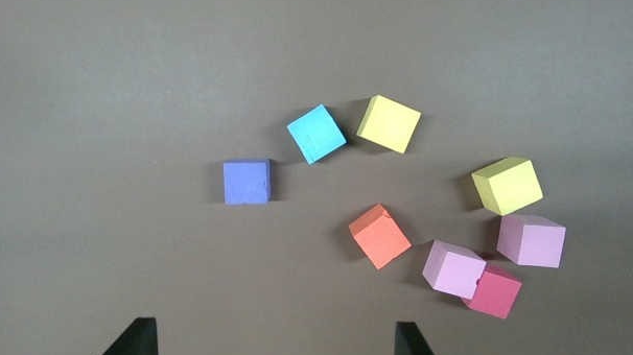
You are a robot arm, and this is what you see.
### From the camera's perspective, should a hand pushing the orange block at column 378, row 236 sideways toward the gripper start on its left or right side?
right

### From the camera's perspective, if the gripper moves sideways to knock the orange block at column 378, row 236 aside, is the gripper side closest to the orange block at column 378, row 236 its left or right?
right

